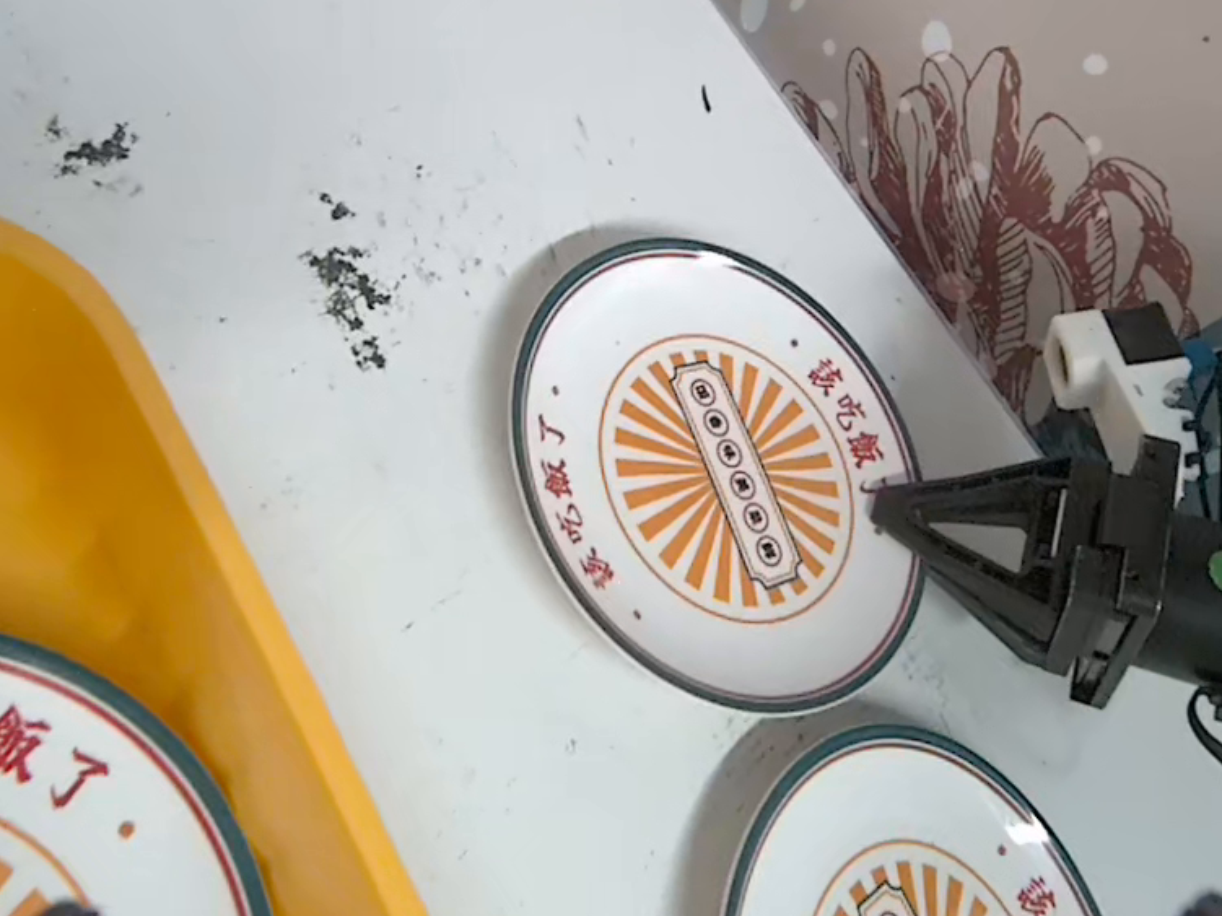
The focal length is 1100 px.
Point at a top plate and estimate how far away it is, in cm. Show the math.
Position in the image: (708, 440)
Edge pixels: (558, 285), (880, 666)
Size in pixels = sqrt((880 - 558)**2 + (666 - 285)**2) = 499 px
True size ~ 18.6 cm
Depth = focal length * true size / size in pixels = 1100 * 18.6 / 499 = 41.0 cm
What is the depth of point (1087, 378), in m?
0.452
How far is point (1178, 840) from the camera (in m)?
0.474
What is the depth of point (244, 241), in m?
0.375
